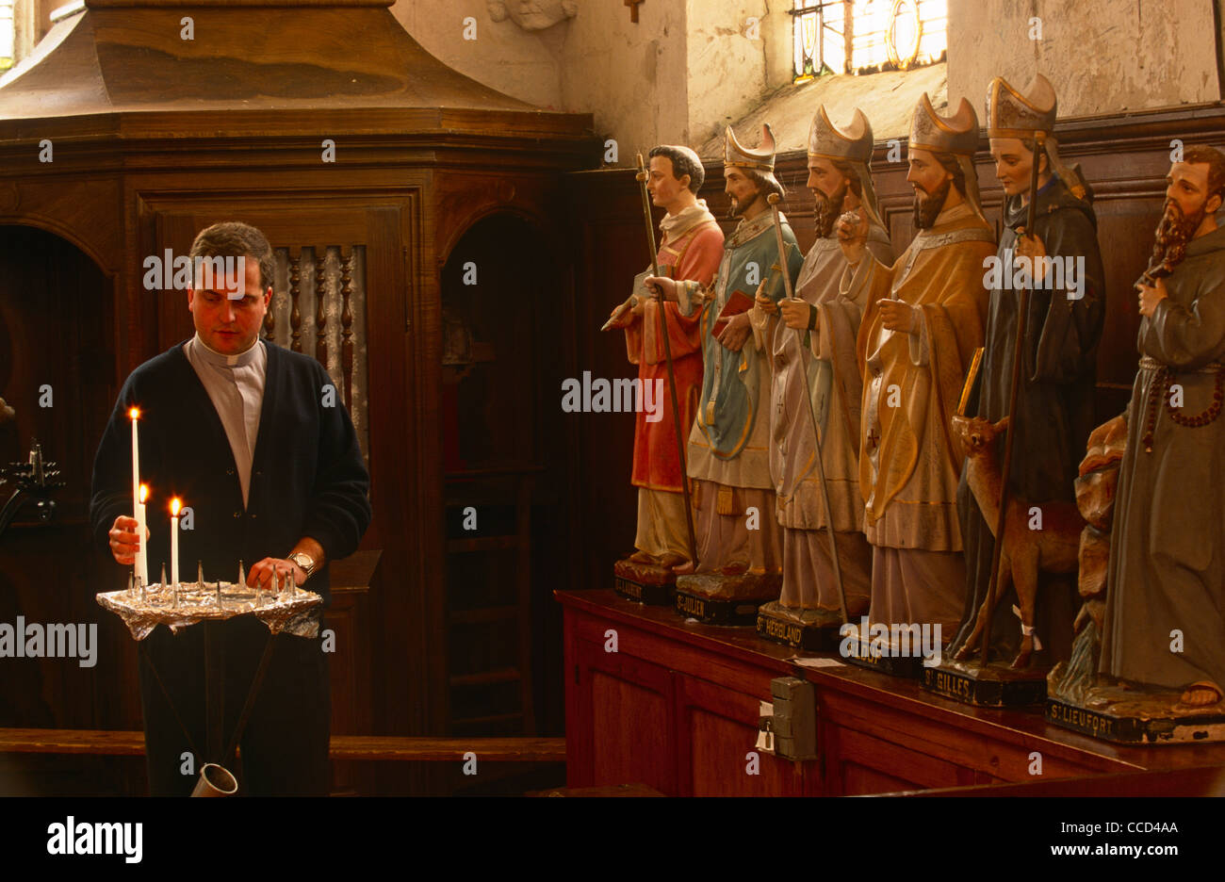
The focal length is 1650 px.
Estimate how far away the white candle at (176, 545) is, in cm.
319.9
